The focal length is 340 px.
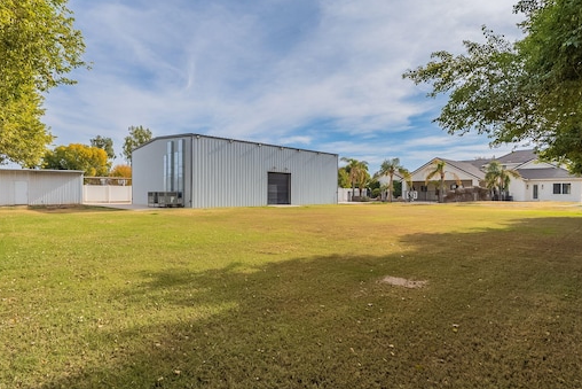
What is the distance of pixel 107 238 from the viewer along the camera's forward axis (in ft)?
34.5

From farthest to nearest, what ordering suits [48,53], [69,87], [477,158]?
[477,158] → [69,87] → [48,53]

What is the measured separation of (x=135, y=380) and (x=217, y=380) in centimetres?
72

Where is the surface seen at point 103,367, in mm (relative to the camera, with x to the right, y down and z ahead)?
(-1787, 1645, 3087)

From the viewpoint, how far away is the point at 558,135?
10.0 metres

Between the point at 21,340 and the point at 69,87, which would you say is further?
the point at 69,87

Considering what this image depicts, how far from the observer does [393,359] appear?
11.5 feet

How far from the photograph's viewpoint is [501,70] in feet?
23.7

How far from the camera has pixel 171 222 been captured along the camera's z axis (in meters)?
15.8

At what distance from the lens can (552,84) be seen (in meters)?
4.79

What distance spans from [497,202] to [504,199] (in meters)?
8.40

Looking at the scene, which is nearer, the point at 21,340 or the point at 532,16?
the point at 21,340

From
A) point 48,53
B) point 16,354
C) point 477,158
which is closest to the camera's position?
point 16,354

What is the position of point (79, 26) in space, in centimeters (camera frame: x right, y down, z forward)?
(-556, -438, 846)

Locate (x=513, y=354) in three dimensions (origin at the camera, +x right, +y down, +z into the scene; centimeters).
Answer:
(231, 167, 378)

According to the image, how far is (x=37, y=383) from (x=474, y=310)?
5286 millimetres

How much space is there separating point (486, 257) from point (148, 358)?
8317mm

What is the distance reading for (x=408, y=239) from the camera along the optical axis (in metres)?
11.9

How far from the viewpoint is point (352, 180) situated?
57.2m

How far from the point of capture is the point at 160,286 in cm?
564

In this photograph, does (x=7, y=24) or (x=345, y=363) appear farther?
(x=7, y=24)

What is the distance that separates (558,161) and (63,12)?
663 inches

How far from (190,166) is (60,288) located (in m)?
24.6
